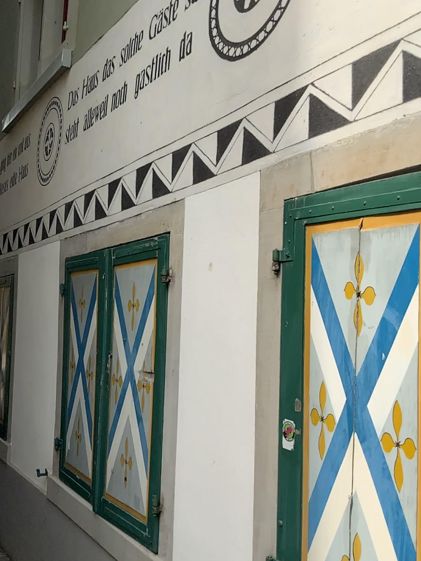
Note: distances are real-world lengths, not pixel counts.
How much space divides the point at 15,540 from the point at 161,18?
4009mm

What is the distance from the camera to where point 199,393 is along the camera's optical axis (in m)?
2.65

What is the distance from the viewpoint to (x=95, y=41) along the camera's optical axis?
4202 millimetres

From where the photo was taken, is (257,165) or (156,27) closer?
(257,165)

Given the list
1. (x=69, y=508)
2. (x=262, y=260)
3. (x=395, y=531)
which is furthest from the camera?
(x=69, y=508)

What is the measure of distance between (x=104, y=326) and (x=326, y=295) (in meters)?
1.83

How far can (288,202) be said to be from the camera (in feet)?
7.25

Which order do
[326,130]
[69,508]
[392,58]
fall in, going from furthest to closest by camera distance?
[69,508], [326,130], [392,58]

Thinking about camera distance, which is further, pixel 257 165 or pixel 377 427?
pixel 257 165

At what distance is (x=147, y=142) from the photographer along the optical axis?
126 inches

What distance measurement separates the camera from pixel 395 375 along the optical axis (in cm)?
176

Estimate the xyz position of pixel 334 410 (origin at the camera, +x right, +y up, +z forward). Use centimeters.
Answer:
(39, -41, 195)

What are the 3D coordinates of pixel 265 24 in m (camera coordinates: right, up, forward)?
(0.22, 1.01, 2.42)

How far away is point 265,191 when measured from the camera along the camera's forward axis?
2.32 meters

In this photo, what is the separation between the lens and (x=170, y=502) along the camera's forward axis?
2.78 metres

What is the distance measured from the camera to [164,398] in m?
2.94

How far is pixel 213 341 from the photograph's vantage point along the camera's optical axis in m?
2.58

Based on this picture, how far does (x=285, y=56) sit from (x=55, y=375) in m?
2.83

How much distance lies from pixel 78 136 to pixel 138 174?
1168 mm

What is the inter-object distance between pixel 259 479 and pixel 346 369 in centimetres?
58

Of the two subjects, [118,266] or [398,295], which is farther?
[118,266]

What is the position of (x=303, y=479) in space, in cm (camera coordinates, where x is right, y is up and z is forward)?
(31, -66, 206)

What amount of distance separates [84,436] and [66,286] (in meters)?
1.08
